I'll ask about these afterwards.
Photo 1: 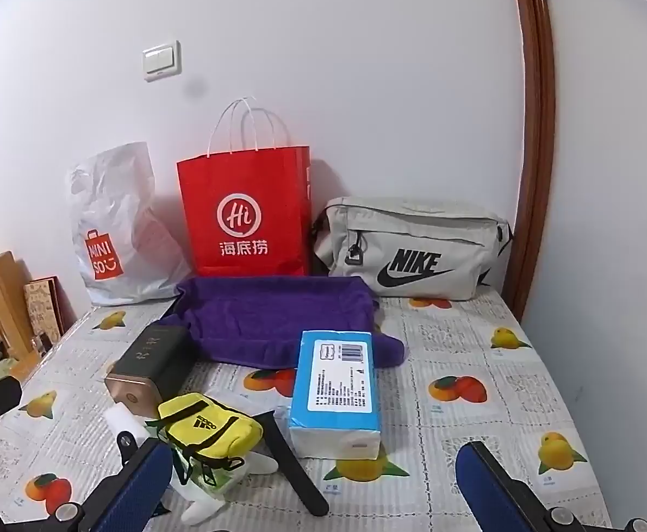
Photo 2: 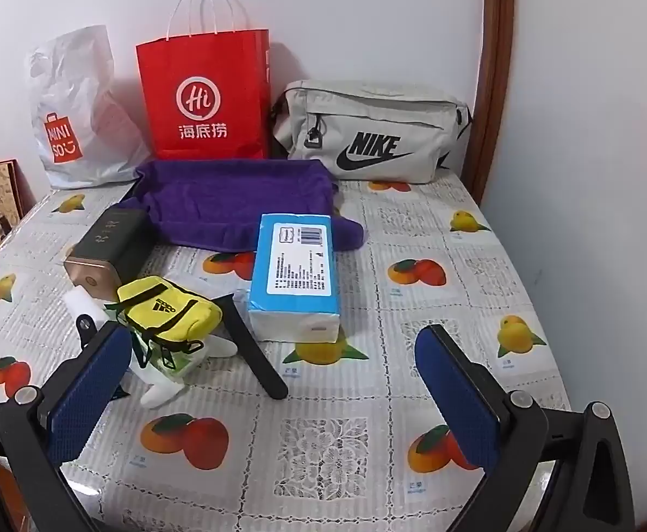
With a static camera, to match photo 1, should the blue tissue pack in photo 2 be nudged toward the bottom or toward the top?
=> toward the bottom
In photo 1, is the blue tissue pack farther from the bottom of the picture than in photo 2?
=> no
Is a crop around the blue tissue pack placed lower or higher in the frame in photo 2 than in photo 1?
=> higher
